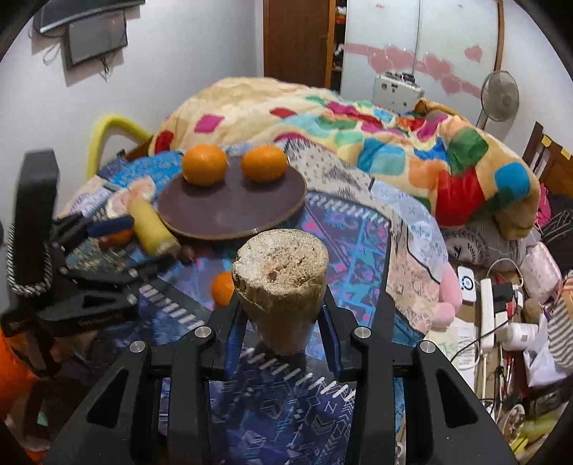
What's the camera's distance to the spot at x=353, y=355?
Roughly 67 mm.
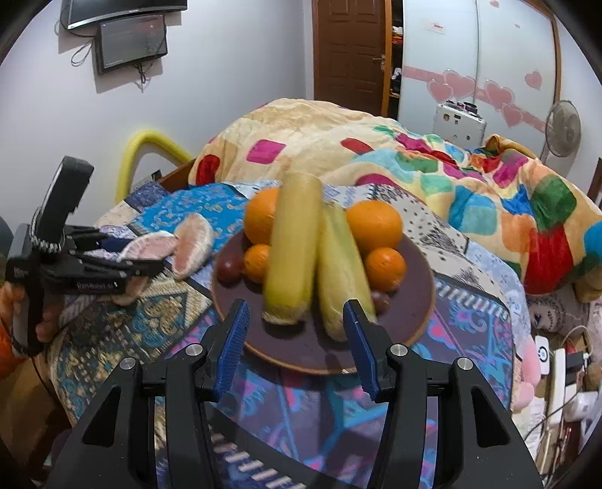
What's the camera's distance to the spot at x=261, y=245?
Roughly 194 mm.
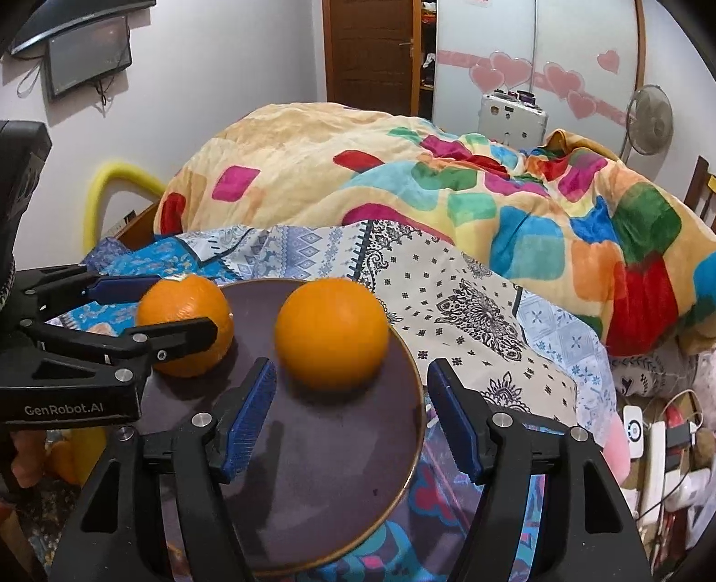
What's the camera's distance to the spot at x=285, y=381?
Roughly 161 mm.
